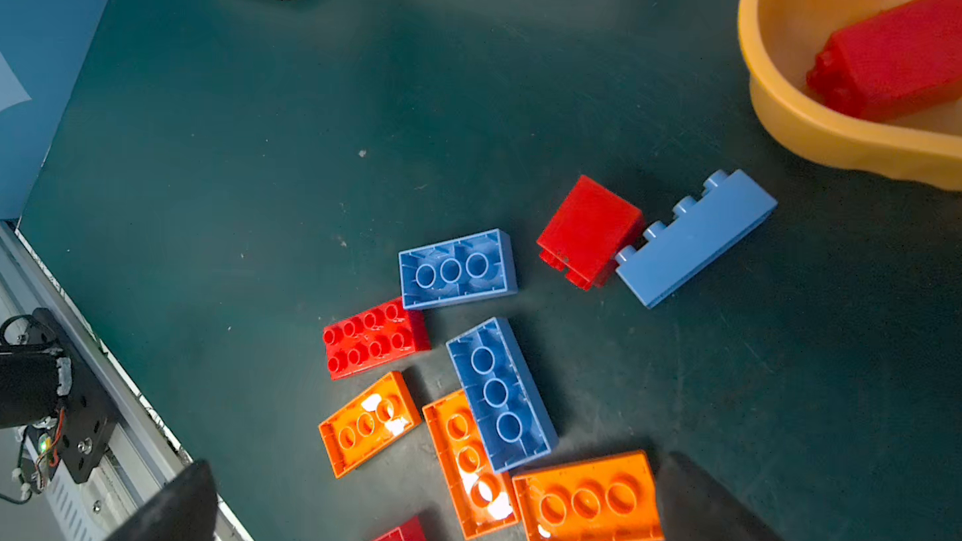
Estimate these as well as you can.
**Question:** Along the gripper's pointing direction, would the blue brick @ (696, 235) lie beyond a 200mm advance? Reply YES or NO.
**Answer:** NO

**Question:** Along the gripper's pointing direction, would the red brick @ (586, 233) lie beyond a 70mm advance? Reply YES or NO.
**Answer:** YES

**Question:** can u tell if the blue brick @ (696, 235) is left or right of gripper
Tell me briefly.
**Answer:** right

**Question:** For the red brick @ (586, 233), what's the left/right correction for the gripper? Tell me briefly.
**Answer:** 78mm to the right.

